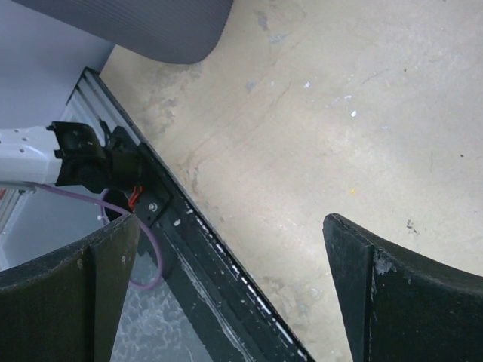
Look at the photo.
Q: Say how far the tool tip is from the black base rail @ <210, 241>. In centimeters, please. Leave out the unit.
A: 31.6
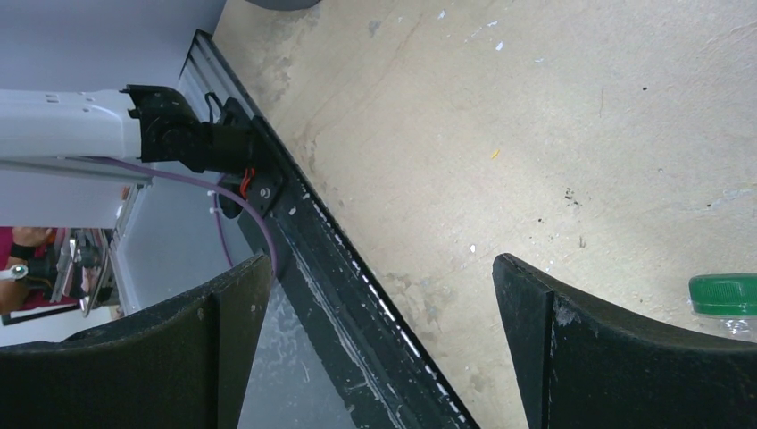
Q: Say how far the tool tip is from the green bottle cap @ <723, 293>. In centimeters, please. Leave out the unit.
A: 16.7
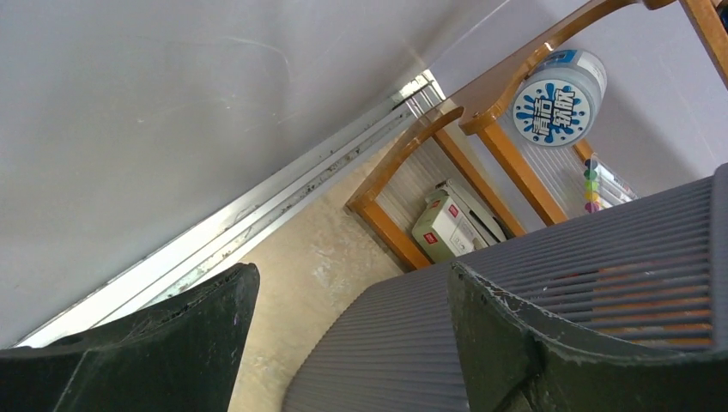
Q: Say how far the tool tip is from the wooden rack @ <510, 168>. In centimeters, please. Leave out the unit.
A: 20.1
